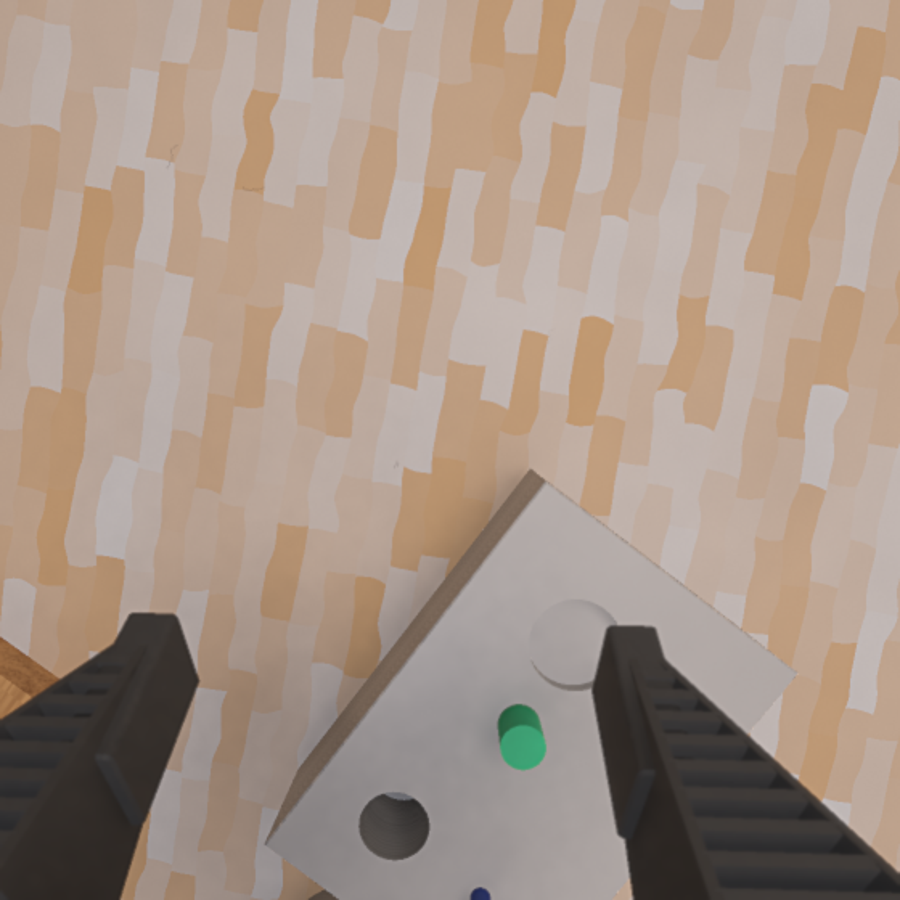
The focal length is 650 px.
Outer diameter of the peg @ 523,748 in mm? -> 12
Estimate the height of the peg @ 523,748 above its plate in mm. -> 12
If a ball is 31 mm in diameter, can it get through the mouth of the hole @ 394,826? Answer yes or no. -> No
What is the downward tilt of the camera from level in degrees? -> 86
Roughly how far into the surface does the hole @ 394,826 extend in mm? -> 28
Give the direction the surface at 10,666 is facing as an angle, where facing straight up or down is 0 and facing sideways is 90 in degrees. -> 90
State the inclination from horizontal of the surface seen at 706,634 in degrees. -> 0
